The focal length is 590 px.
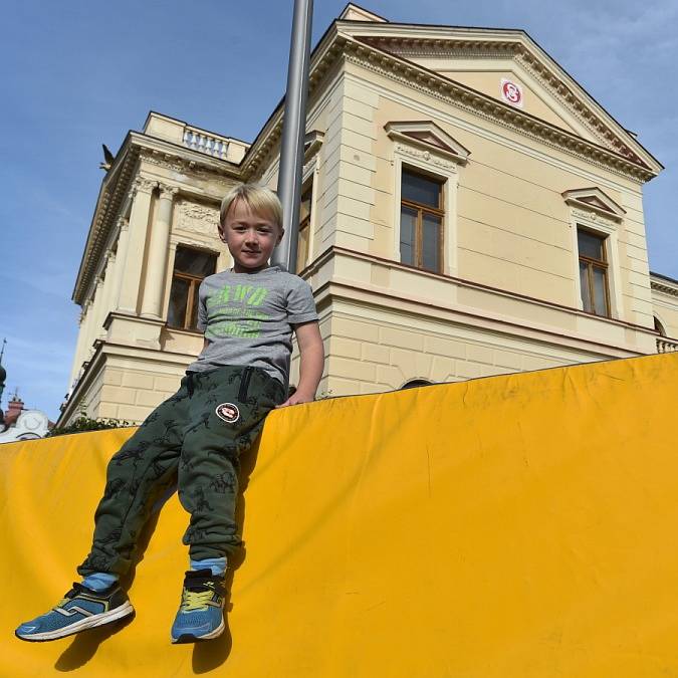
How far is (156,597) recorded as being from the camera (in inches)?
74.3

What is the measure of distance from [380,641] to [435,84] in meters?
11.9

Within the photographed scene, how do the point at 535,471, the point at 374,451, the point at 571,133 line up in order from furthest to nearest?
the point at 571,133 > the point at 374,451 > the point at 535,471

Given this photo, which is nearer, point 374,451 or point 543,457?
point 543,457

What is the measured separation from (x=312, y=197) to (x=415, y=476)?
399 inches

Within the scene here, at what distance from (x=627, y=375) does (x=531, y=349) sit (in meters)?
10.1

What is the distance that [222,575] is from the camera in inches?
66.8

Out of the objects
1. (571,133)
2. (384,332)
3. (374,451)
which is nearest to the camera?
(374,451)

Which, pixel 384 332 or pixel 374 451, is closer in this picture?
pixel 374 451

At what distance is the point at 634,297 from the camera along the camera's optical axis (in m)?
13.0

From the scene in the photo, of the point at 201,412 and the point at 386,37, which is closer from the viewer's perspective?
the point at 201,412

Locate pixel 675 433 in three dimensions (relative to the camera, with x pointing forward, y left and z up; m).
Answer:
(1.38, -0.79, -0.22)

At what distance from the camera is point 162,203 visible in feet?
50.5

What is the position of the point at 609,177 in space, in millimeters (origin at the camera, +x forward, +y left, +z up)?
(13688, -6281, 3759)

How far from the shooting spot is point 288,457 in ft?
6.44

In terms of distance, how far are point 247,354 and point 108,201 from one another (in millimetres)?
17669

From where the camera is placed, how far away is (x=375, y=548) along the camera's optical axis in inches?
64.6

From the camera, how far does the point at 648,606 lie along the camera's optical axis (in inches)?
48.8

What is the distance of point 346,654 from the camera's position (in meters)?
1.50

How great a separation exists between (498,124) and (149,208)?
882 centimetres

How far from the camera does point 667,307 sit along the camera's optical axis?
23000 mm

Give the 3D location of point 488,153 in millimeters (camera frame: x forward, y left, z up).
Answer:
(12094, -3074, 3816)

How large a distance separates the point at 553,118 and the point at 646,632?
14.1 meters
